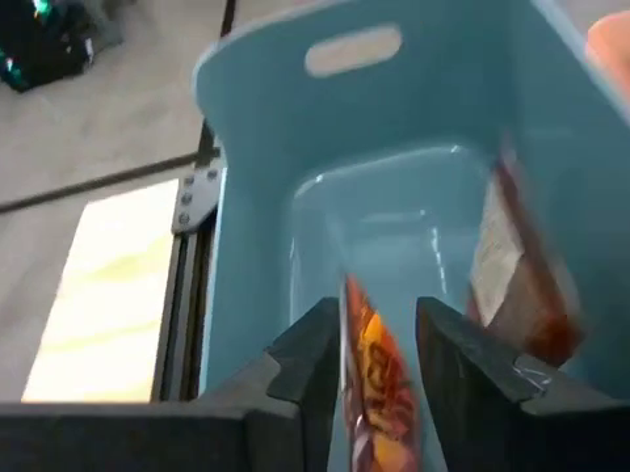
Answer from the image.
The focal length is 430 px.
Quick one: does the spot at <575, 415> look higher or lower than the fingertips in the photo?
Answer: Lower
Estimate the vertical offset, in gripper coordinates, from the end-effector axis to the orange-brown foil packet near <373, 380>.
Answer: Down 2.8 centimeters
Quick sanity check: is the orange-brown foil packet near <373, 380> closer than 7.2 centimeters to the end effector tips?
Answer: Yes
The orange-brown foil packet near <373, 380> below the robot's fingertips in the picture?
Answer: Yes
